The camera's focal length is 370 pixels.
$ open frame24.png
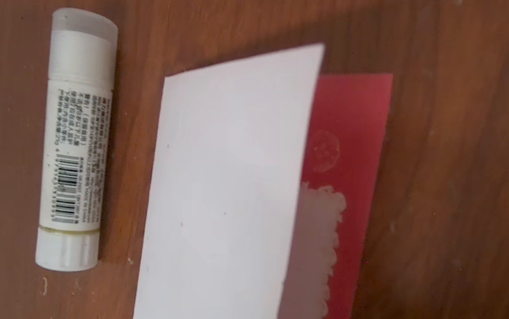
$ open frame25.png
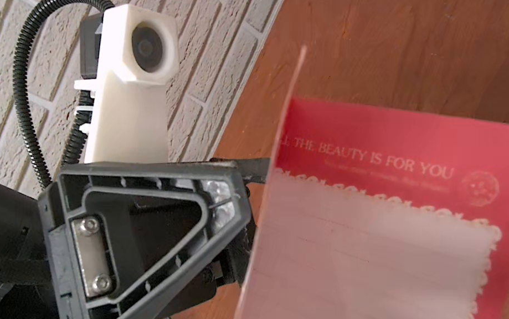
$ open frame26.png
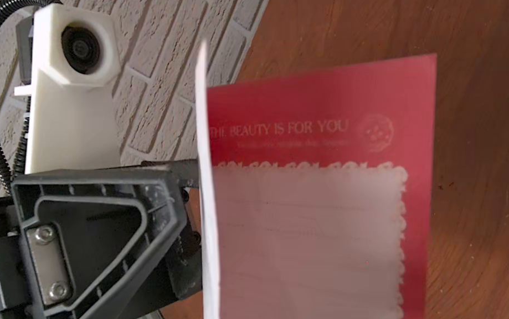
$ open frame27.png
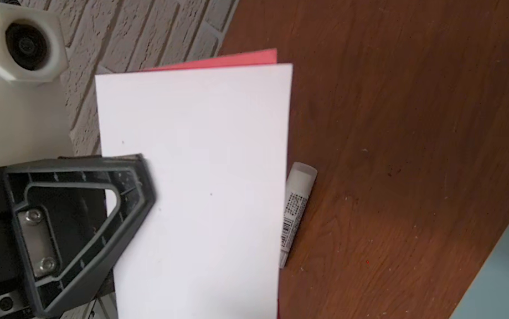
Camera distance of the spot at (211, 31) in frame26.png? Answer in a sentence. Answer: In camera coordinates, the spot at (211, 31) in frame26.png has a depth of 0.678m.
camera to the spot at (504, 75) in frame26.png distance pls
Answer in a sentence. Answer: The range from the camera to the spot at (504, 75) in frame26.png is 0.303m.
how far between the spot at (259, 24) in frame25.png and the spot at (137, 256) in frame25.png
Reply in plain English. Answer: Straight-line distance, the spot at (259, 24) in frame25.png to the spot at (137, 256) in frame25.png: 0.636m.
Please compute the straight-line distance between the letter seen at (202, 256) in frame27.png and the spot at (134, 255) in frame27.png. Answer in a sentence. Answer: The segment joining the letter seen at (202, 256) in frame27.png and the spot at (134, 255) in frame27.png has a length of 0.041m.
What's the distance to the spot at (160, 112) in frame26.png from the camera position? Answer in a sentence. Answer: Along the camera's viewing axis, the spot at (160, 112) in frame26.png is 0.651m out.
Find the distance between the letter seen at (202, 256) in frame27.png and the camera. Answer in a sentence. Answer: Relative to the camera, the letter seen at (202, 256) in frame27.png sits at a depth of 0.121m.
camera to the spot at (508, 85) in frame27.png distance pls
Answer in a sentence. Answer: The spot at (508, 85) in frame27.png appears at a camera distance of 0.284m.
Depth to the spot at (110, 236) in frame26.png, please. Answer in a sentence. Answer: Measured from the camera, the spot at (110, 236) in frame26.png is 0.151m away.
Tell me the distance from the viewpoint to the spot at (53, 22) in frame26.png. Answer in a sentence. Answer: From where the picture was taken, the spot at (53, 22) in frame26.png is about 0.162m away.
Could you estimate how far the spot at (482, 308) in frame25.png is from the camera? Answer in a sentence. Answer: The range from the camera to the spot at (482, 308) in frame25.png is 0.096m.
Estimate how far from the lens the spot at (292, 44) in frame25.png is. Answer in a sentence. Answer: From the lens, the spot at (292, 44) in frame25.png is about 0.572m away.
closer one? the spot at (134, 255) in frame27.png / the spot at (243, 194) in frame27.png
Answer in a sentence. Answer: Of the spot at (134, 255) in frame27.png and the spot at (243, 194) in frame27.png, the lower depth value goes to the spot at (243, 194) in frame27.png.
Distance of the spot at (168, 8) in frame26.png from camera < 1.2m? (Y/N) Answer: Y.
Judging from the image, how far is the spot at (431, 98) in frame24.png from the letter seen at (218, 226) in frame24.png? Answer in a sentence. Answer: The estimated distance from the letter seen at (218, 226) in frame24.png to the spot at (431, 98) in frame24.png is 0.058m.
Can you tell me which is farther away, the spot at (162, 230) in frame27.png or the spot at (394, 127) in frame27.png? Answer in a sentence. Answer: Comparing how far the spot at (162, 230) in frame27.png and the spot at (394, 127) in frame27.png are from the camera, the farther is the spot at (394, 127) in frame27.png.
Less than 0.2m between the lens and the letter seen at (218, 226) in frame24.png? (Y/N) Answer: Y.
